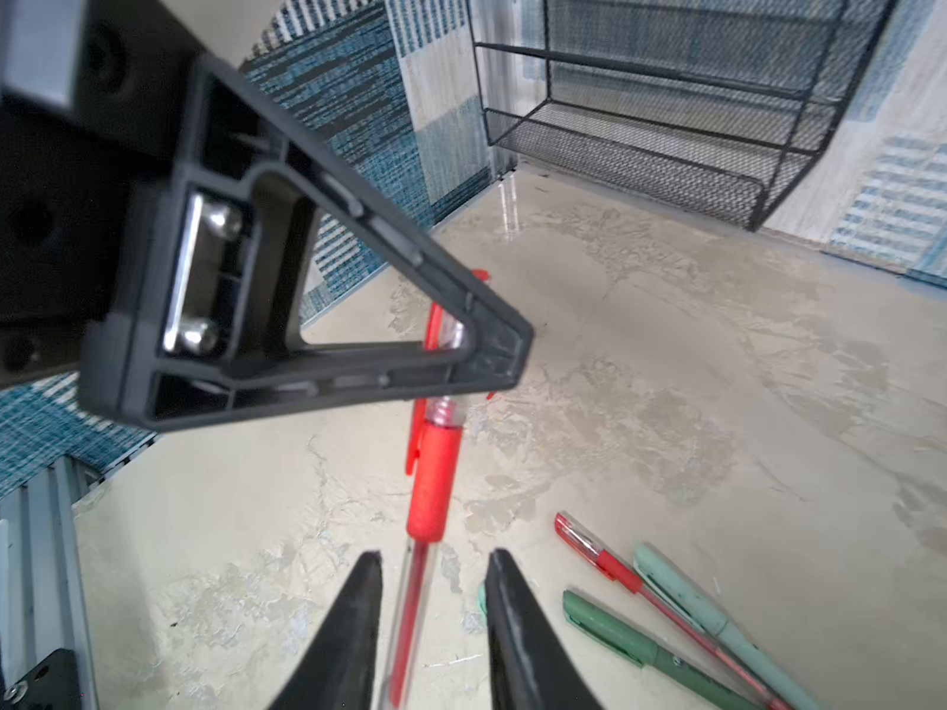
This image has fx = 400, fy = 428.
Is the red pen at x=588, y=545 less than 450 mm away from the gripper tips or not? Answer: Yes
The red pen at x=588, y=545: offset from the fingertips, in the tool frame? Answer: 113 mm to the right, 158 mm down, 133 mm forward
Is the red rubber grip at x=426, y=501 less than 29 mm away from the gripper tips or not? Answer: Yes
